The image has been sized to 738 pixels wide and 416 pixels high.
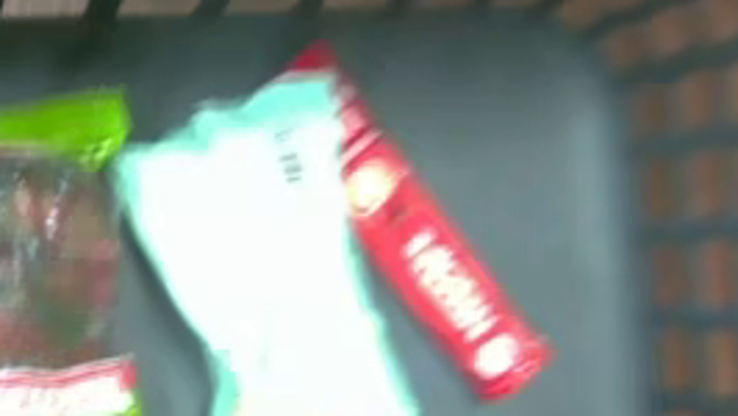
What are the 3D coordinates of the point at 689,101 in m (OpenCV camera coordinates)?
(0.121, -0.040, 0.354)

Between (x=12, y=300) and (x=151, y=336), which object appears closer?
(x=12, y=300)

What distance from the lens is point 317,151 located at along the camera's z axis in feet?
1.003

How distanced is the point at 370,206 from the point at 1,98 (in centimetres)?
13.3

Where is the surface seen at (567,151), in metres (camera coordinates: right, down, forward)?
(0.081, -0.023, 0.382)

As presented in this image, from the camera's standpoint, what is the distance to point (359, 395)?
1.001ft

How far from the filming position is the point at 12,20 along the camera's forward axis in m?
0.271

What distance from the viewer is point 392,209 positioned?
33.4 centimetres

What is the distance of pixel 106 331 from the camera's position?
0.871ft

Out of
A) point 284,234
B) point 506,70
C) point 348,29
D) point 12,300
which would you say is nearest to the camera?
point 12,300

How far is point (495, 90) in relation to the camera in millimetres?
366

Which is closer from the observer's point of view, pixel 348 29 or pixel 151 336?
pixel 151 336

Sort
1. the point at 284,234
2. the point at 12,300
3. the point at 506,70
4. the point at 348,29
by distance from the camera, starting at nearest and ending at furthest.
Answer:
the point at 12,300 < the point at 284,234 < the point at 348,29 < the point at 506,70

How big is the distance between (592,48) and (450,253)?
0.351 ft

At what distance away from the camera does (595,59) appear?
0.377m

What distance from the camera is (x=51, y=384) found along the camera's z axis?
24.8cm

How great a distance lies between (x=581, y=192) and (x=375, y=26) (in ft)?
0.377

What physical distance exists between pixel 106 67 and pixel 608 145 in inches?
8.15

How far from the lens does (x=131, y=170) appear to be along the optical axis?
0.282m

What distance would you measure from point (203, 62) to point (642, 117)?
17.9 centimetres

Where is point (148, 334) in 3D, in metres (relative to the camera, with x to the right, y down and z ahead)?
(-0.075, 0.043, 0.301)

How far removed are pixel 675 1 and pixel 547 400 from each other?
0.536 ft

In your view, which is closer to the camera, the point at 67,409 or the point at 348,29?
the point at 67,409
